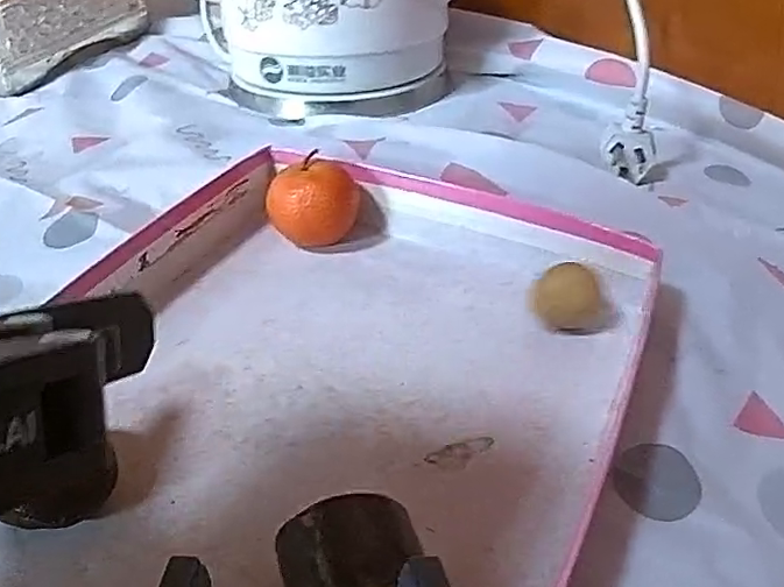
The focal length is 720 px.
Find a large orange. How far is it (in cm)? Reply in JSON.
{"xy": [308, 199], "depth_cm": 28.7}
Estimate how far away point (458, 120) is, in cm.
40.2
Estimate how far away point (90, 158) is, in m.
0.399
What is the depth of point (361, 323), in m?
0.269
